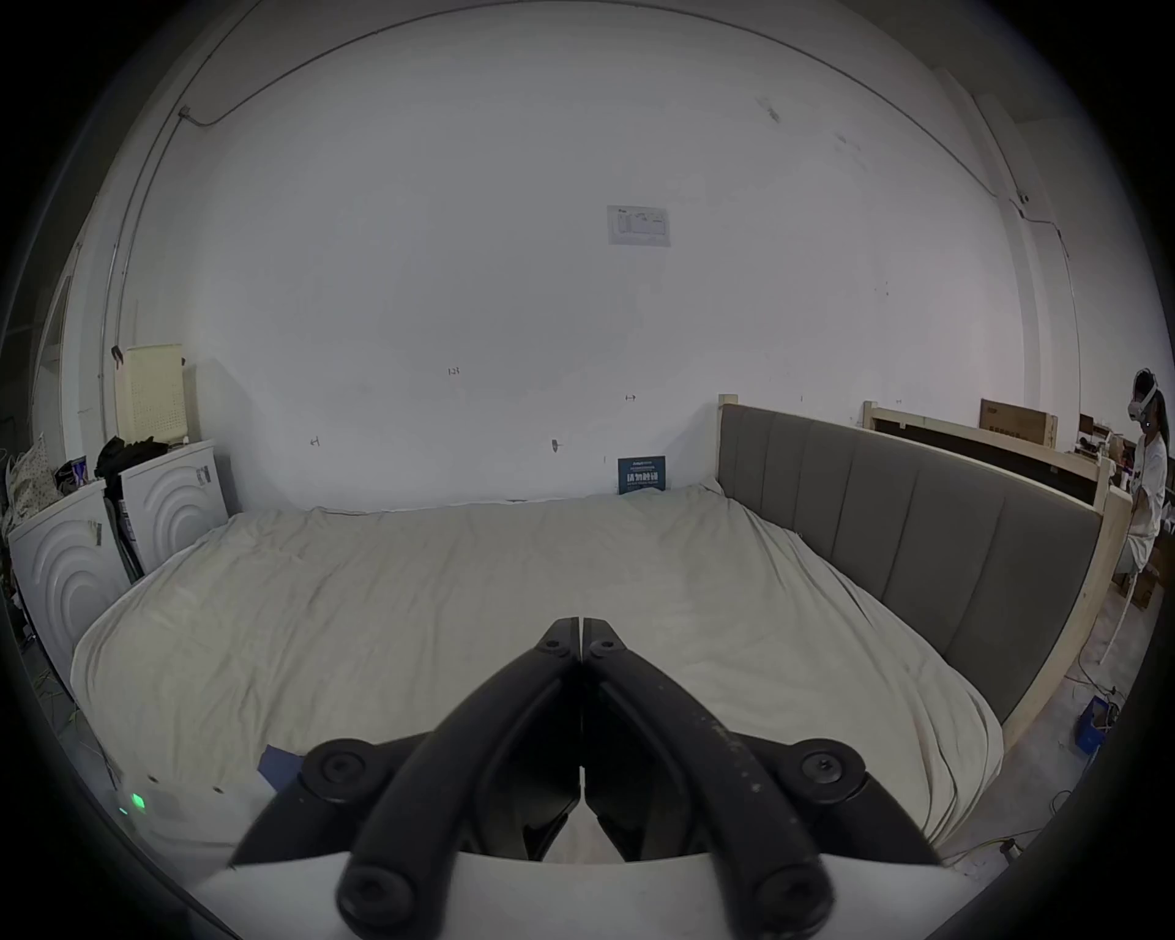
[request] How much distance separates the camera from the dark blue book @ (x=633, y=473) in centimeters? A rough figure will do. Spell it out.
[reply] One hundred twenty-seven centimetres
